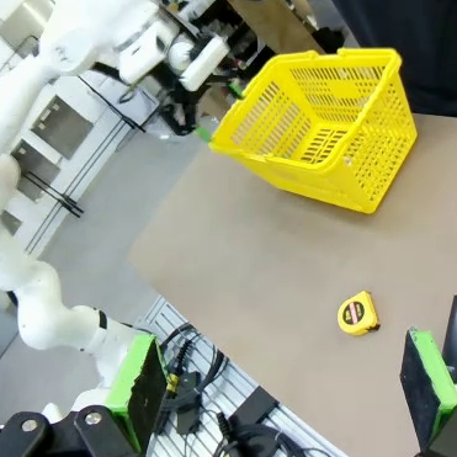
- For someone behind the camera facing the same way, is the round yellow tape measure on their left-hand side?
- No.
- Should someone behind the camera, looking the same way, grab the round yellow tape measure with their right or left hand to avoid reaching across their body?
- Right.
